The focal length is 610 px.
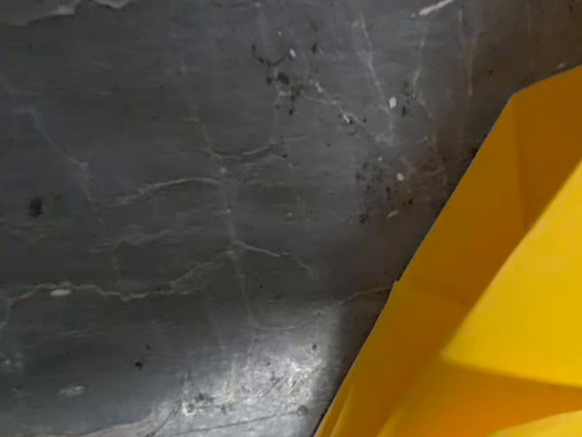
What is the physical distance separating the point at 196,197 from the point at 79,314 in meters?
0.030

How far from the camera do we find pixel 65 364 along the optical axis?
12.4 cm

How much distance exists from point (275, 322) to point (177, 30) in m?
0.057

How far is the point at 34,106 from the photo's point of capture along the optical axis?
0.370 feet

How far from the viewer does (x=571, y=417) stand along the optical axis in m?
0.121

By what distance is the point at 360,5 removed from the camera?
0.386 feet

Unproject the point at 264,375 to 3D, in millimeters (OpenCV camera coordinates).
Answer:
(-5, 31, 132)

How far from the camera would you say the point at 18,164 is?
0.115 meters

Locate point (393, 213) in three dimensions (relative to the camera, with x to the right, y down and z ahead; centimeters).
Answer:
(2.3, -0.1, 12.9)

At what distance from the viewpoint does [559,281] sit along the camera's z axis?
4.34 inches

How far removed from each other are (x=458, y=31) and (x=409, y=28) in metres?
0.011

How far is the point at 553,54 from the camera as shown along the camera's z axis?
0.416 feet

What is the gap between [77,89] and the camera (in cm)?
11.3

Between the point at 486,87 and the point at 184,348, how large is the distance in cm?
8.1

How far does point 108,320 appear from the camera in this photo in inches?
4.86

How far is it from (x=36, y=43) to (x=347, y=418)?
0.087 m

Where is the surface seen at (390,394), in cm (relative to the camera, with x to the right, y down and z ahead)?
(2.0, 3.2, 11.8)
